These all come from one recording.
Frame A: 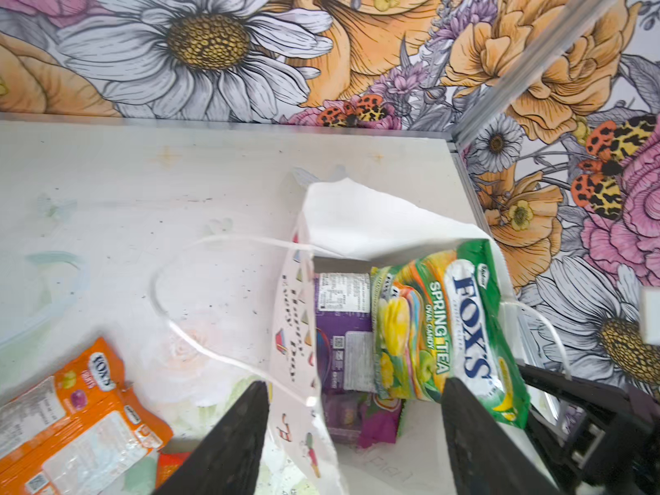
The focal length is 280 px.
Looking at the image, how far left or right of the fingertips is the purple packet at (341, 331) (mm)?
Approximately 14 mm left.
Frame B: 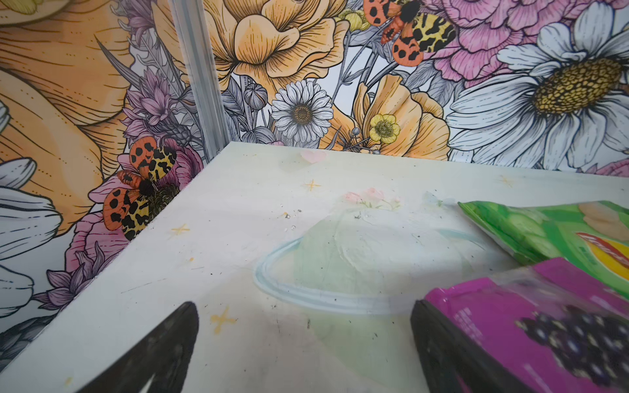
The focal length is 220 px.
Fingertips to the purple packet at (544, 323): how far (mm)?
I estimate 154 mm.
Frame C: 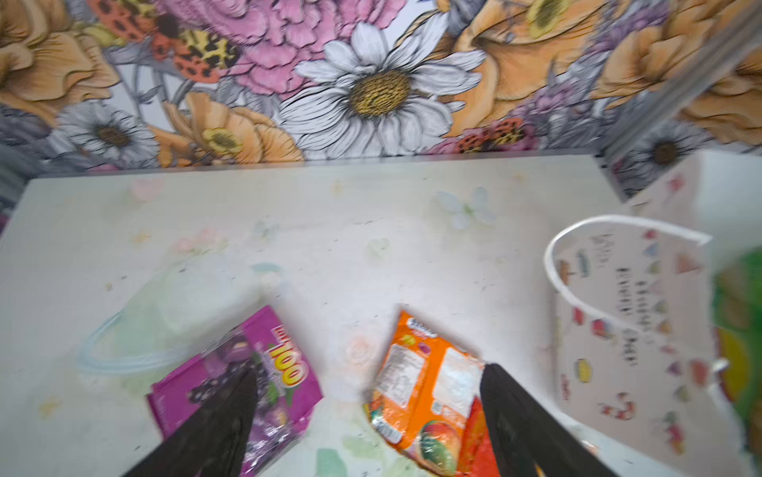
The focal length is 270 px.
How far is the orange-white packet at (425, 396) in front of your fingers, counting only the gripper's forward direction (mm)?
About 149 mm, forward only.
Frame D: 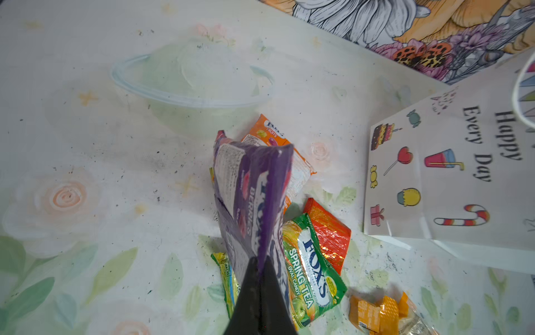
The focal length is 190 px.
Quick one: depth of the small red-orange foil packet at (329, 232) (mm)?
Somewhere near 293 mm.
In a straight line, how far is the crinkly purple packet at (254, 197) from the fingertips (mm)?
About 34 mm.
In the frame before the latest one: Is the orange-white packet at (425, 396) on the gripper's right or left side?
Right, I think.
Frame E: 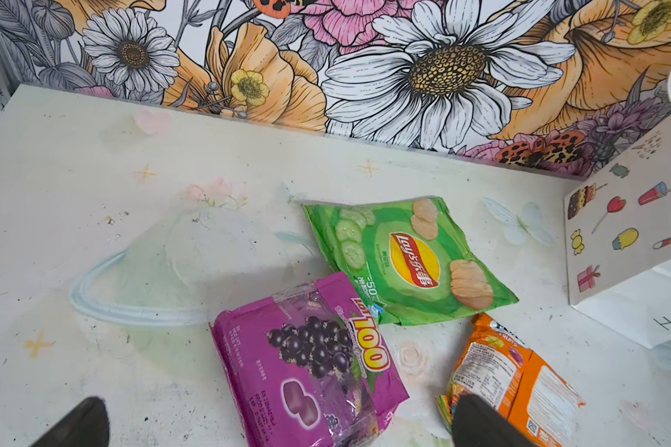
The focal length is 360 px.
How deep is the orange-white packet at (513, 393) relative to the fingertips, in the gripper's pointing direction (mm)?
185 mm forward.
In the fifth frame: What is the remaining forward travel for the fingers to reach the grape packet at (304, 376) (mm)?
About 153 mm.
